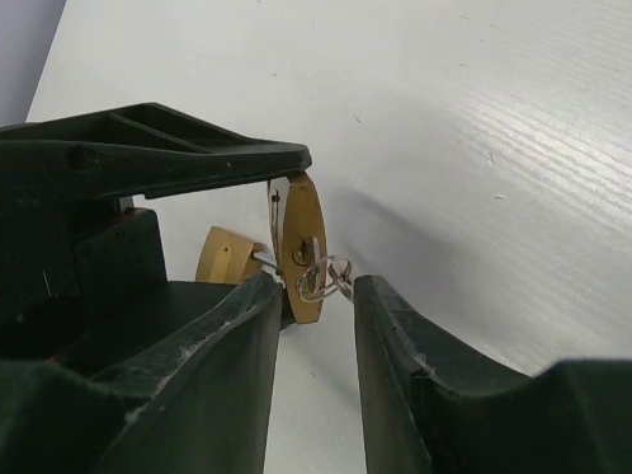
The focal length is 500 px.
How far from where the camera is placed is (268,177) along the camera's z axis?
18.2 cm

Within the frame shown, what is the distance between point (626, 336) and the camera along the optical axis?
22.0 cm

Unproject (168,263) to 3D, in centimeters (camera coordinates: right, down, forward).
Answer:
(-12.9, 2.3, 43.8)

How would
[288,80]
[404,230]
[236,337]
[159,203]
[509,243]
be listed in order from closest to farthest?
1. [236,337]
2. [509,243]
3. [404,230]
4. [288,80]
5. [159,203]

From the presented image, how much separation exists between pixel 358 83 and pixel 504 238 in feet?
0.460

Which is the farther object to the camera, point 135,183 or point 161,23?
point 161,23

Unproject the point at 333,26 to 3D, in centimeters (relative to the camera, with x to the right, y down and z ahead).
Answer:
(1.2, -14.7, 34.2)

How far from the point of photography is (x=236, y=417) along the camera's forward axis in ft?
0.243

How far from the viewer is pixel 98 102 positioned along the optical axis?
1.786ft

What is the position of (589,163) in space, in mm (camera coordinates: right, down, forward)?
(131, -35, 234)

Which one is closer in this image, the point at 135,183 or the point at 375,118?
the point at 135,183

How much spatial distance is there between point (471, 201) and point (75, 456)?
0.854 ft

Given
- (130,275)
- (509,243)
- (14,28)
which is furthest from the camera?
(14,28)

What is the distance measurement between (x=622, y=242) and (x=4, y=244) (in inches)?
9.79

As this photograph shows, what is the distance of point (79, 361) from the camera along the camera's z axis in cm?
18.2

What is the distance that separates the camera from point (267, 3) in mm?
385

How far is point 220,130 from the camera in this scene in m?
0.203

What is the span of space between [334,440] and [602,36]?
270 millimetres

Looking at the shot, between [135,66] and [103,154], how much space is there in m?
0.390

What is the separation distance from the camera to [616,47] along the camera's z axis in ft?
0.755

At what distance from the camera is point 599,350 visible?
0.743ft

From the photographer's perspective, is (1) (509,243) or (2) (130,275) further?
(1) (509,243)

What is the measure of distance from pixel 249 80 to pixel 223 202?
99mm
